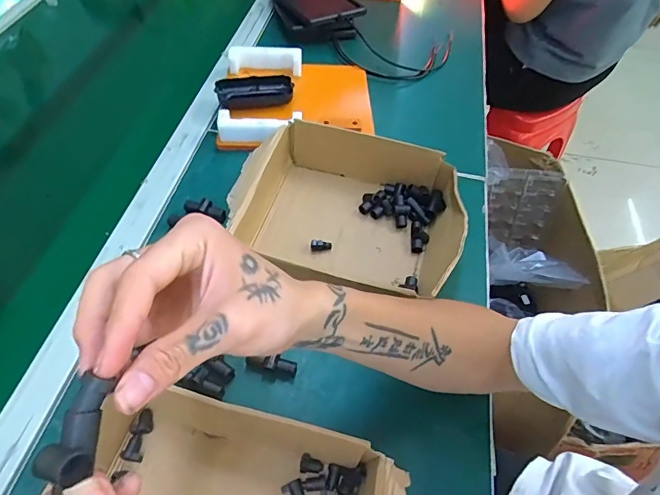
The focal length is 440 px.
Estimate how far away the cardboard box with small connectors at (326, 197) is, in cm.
51.6
